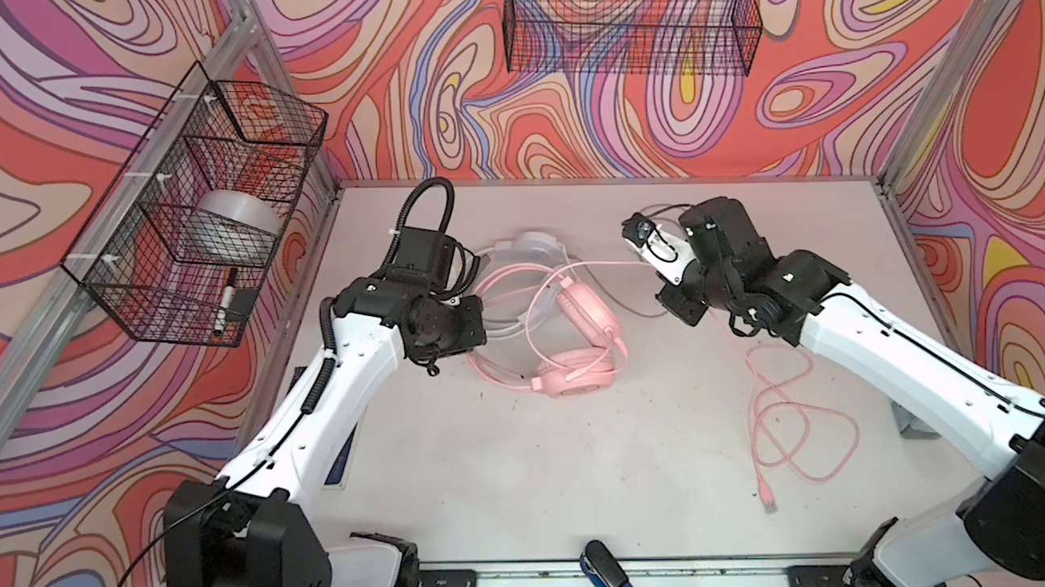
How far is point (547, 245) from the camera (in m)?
1.017
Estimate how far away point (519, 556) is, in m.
0.786
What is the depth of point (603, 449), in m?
0.877
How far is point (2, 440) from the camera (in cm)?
52.7
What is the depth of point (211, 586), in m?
0.416
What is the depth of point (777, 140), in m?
1.212
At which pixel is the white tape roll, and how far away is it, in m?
(222, 224), 0.711 m
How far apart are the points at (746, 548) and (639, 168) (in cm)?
74.7
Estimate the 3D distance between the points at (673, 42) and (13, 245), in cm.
93.6
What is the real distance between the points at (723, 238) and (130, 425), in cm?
74.7
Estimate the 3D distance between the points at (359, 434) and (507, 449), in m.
0.224
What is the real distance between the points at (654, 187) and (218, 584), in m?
1.007
